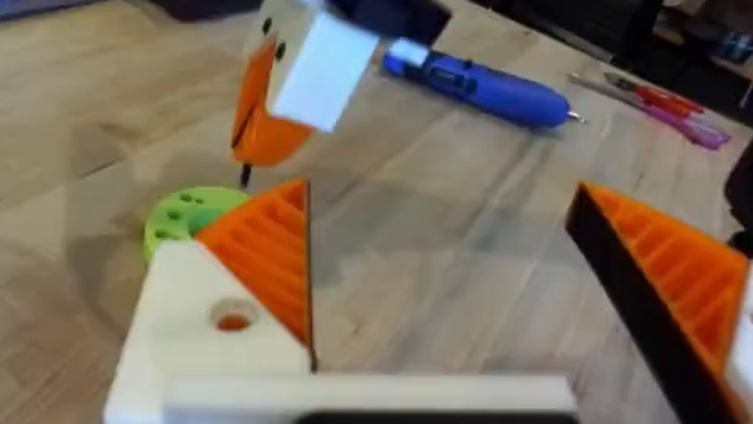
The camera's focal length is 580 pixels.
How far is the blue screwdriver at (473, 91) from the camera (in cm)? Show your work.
Actual span ≈ 4.7 cm
Edges: (469, 106), (483, 64)
Apparent span = √((483 - 469)² + (106 - 64)²) = 44 px
Depth = focal length × actual span / apparent span = 580 × 4.7 / 44 = 62.0 cm
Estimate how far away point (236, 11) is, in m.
0.676
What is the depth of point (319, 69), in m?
0.239
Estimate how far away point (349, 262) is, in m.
0.400
